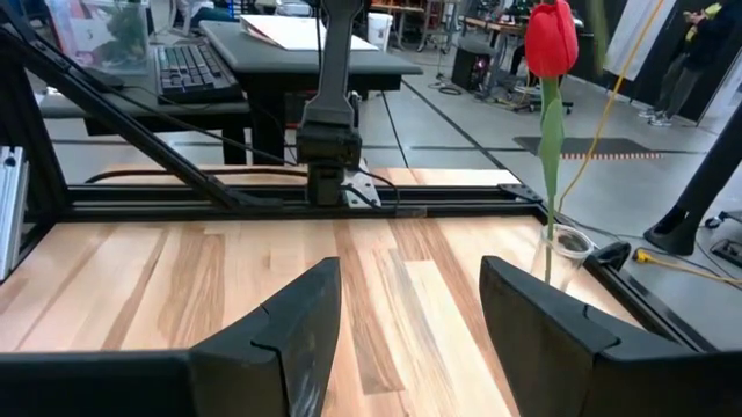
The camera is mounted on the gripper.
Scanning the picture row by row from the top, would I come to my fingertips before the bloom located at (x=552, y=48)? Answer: no
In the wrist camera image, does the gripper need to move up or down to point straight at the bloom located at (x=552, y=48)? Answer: up
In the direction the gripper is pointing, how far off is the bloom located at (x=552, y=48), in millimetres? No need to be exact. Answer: 173
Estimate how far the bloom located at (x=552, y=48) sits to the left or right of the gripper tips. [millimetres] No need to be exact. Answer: right: 105
